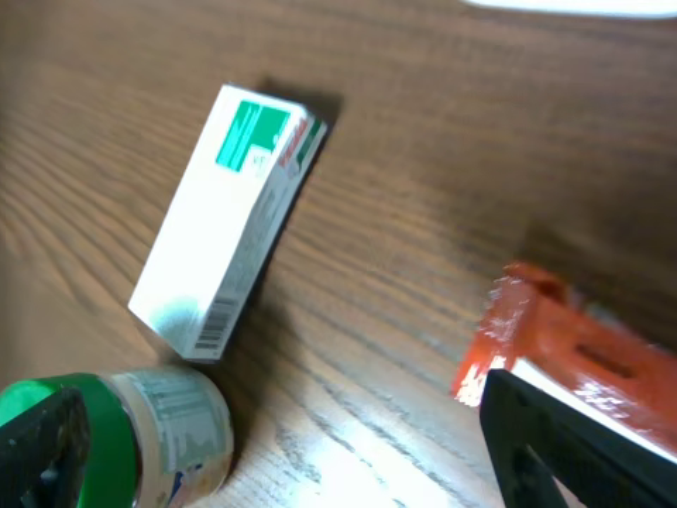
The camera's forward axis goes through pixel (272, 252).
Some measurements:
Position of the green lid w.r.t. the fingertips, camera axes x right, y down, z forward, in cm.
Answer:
(-5.4, 4.2, 5.6)
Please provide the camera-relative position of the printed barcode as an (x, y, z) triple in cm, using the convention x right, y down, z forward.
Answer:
(-2.1, 2.4, 20.4)
